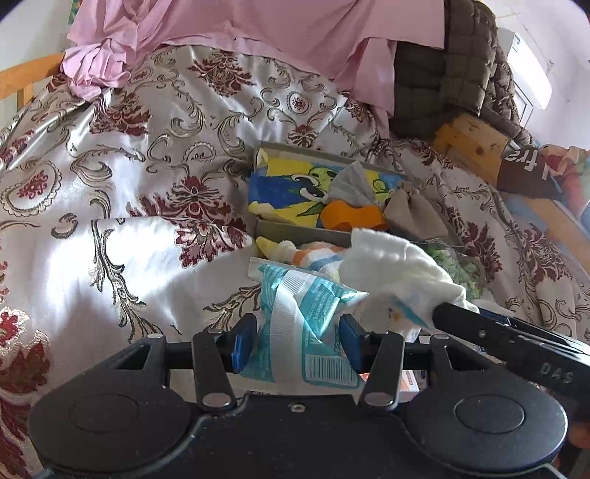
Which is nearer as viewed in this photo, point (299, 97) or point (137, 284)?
point (137, 284)

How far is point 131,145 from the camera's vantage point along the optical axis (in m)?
0.347

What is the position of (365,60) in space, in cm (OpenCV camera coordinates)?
(20.3, -58.4, 66.2)

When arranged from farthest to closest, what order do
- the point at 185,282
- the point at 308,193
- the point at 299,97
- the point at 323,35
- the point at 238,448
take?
the point at 323,35 → the point at 299,97 → the point at 308,193 → the point at 185,282 → the point at 238,448

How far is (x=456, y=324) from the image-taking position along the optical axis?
0.448 feet

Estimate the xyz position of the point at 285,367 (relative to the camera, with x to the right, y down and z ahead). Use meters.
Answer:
(-0.006, 0.051, 0.116)

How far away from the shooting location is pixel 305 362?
11.6cm

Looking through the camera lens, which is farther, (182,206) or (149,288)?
(182,206)

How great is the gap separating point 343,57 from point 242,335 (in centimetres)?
103.0

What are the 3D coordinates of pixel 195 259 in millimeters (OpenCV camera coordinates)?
(-103, 6, 264)

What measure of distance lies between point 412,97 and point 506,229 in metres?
0.503

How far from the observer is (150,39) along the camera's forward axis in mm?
553

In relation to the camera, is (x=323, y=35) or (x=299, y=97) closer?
(x=299, y=97)

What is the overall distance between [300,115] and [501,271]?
0.523 metres

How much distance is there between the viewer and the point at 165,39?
513 mm

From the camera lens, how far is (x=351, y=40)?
0.746 metres

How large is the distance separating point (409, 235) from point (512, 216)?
1.188 ft

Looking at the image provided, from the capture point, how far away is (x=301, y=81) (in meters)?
0.616

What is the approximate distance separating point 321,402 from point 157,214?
30.4 centimetres

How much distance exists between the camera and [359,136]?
63.5 cm

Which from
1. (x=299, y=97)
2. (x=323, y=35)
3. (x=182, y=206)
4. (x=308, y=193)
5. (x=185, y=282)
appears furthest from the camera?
(x=323, y=35)

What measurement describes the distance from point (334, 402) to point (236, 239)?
259 mm

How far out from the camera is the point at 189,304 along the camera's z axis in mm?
229
